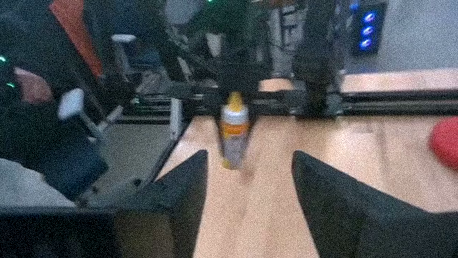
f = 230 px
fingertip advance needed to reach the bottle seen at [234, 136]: 192 millimeters
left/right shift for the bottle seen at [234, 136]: Left 2 millimeters
